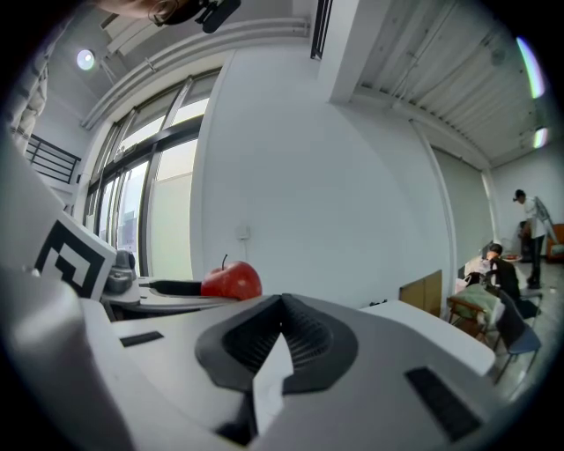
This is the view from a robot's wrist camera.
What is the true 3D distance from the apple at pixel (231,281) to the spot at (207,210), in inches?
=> 31.0 in
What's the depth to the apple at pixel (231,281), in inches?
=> 5.5 in
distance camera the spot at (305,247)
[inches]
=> 30.3 in
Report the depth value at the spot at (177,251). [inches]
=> 40.6 in
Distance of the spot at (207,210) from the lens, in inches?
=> 30.7 in
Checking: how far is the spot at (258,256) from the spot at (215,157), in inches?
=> 29.6 in
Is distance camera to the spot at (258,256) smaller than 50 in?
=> yep
